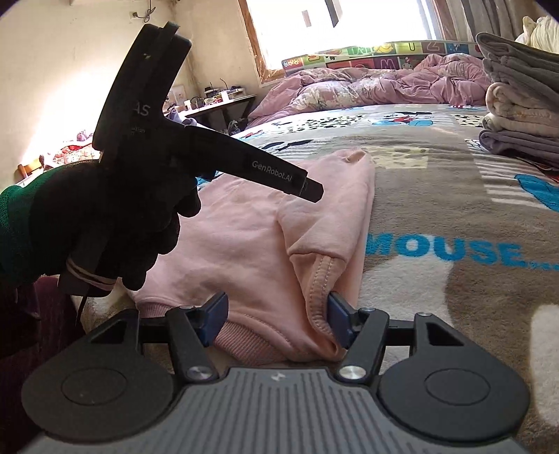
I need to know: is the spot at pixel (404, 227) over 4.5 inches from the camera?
yes
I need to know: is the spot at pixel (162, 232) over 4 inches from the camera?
yes
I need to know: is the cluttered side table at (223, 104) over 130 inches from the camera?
no
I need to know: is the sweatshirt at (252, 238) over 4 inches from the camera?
yes
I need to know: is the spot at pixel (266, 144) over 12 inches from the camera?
yes
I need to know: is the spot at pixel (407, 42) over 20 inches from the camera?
yes
